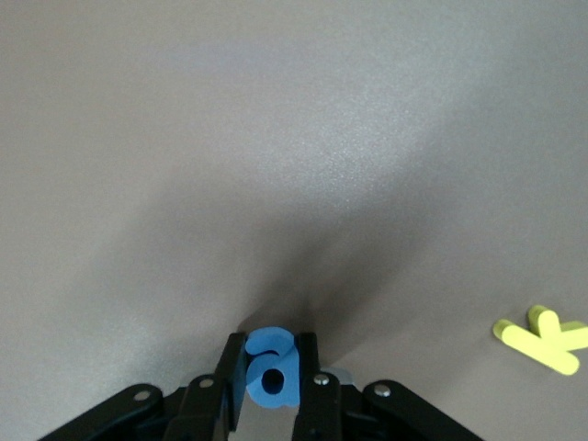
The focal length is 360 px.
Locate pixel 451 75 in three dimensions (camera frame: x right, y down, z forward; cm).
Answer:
(6.4, -6.0, 14.4)

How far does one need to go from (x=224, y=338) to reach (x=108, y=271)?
0.199ft

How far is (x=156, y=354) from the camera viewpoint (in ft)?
0.53

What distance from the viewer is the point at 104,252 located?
16.0 centimetres

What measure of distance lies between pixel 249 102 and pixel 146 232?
7.3cm

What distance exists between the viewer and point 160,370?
0.16 metres

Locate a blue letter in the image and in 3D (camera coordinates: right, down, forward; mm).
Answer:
(271, 369), at (-10, 61, 146)

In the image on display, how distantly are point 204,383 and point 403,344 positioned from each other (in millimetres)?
85

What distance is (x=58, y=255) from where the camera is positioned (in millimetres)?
161

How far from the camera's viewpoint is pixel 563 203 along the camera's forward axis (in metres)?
0.14

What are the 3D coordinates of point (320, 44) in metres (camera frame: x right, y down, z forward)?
(0.010, -0.074, 0.147)

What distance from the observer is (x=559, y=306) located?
0.15 metres

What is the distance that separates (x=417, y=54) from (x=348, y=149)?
4.7cm

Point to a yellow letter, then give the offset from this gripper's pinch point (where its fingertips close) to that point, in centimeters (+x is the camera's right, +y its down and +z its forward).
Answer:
(541, 338), offset (11.0, -1.3, -2.2)

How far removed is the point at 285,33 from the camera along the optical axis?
148mm

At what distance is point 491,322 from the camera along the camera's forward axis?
150 millimetres
